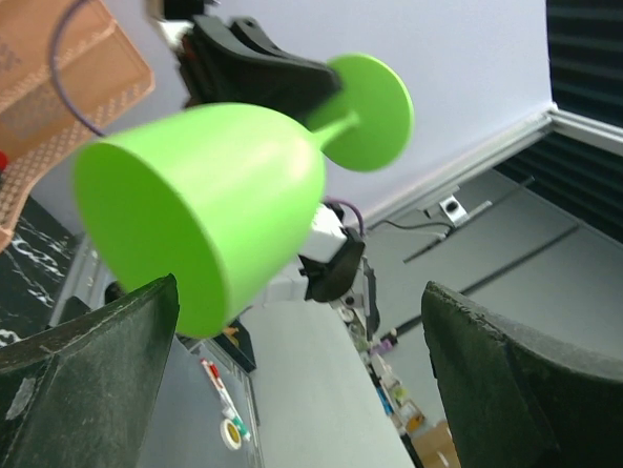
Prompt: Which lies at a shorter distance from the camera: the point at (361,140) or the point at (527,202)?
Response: It's the point at (361,140).

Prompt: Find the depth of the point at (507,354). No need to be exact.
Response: About 8 centimeters from the camera.

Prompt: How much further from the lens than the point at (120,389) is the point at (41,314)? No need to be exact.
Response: It's 42 centimeters farther away.

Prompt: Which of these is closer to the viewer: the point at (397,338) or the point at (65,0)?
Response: The point at (65,0).

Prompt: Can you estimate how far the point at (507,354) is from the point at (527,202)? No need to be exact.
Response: Close to 398 centimeters.

